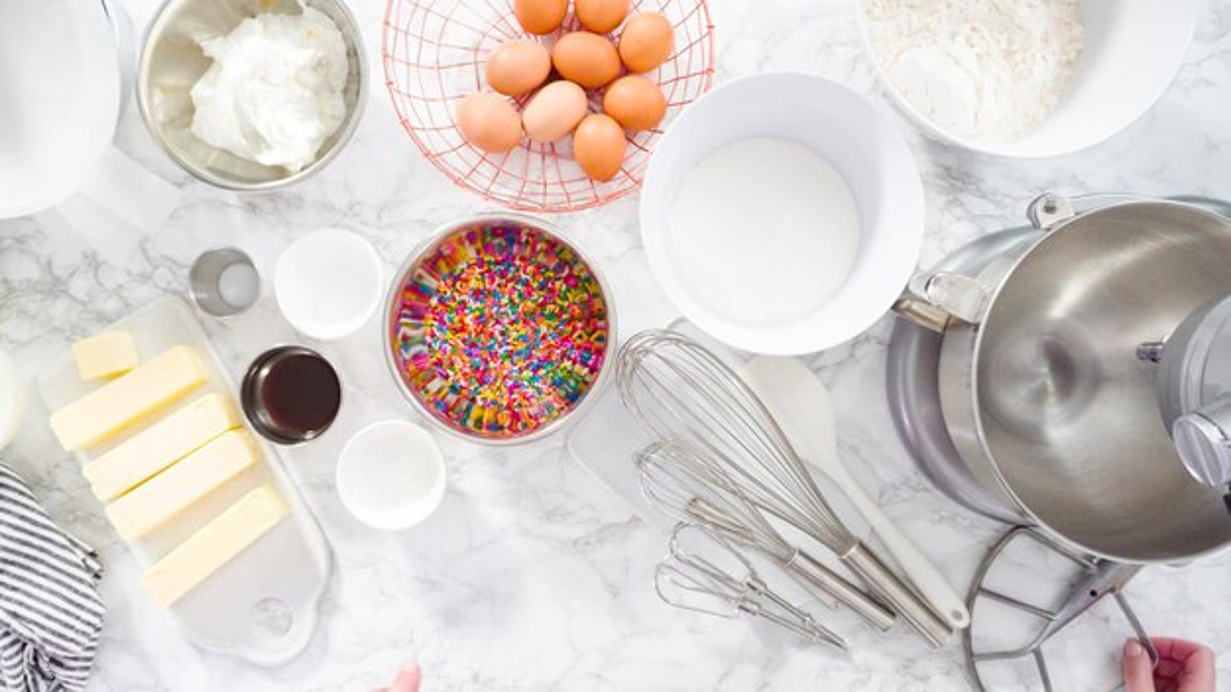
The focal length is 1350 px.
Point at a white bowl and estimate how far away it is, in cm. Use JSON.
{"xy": [834, 144], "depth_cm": 92.1}
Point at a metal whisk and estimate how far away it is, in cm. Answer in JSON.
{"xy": [750, 453], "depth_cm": 98.3}
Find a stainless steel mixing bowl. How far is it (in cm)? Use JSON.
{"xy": [417, 268], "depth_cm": 96.9}
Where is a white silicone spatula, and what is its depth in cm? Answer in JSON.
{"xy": [822, 453], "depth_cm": 99.2}
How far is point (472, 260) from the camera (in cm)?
98.8
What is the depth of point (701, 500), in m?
0.98
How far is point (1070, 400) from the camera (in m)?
0.93
